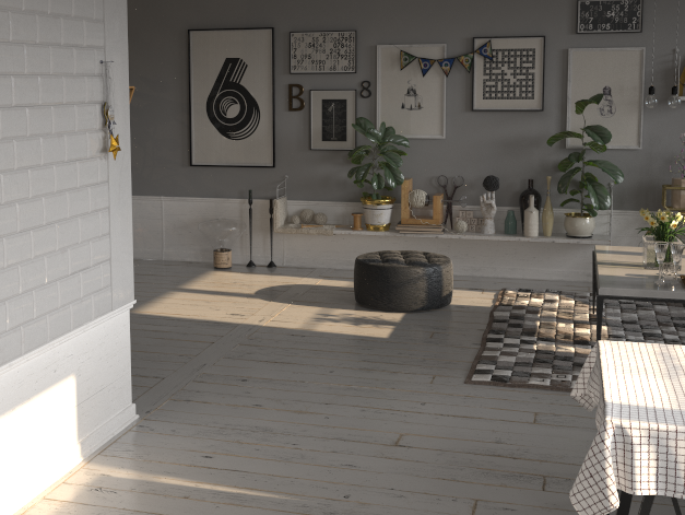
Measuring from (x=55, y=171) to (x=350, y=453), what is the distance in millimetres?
1789

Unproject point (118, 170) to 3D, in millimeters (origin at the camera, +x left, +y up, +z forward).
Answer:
(1040, 405, 4416)

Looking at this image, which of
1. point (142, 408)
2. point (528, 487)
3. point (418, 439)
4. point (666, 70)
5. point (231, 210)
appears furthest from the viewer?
point (231, 210)

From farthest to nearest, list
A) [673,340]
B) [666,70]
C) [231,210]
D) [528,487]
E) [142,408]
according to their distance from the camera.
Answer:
[231,210] > [666,70] > [673,340] > [142,408] > [528,487]

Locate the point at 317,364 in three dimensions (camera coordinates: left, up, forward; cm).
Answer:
(15, -62, 571)

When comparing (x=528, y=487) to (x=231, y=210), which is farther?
(x=231, y=210)

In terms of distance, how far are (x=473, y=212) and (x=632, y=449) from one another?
18.8ft

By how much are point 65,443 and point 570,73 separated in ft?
17.4

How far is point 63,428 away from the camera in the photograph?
162 inches

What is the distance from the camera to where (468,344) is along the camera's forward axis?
6169 mm

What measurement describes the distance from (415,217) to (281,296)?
58.2 inches

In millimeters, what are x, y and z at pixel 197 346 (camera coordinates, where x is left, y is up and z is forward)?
(917, -556, 6086)

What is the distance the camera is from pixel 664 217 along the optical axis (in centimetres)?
592

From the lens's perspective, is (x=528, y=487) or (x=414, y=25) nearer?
(x=528, y=487)

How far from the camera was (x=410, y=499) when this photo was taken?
3929 millimetres

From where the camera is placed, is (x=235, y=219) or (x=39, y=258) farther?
(x=235, y=219)

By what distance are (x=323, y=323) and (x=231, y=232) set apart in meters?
1.99

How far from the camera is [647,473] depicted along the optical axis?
2536 millimetres

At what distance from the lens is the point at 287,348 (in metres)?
6.05

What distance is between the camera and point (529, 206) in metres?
7.96

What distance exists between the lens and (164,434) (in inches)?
180

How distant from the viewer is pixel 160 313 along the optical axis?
692 cm

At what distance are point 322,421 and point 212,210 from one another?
4345mm
